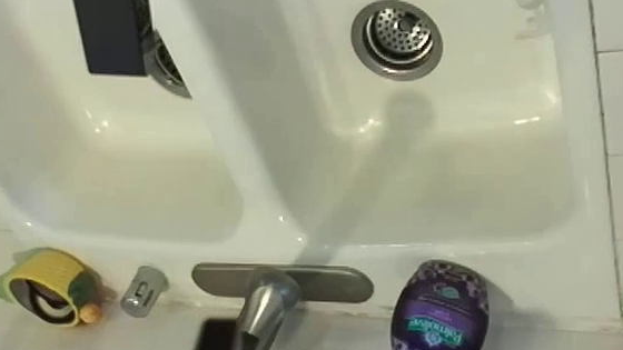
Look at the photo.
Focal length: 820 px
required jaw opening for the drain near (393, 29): 0.11 m
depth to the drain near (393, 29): 0.98 m
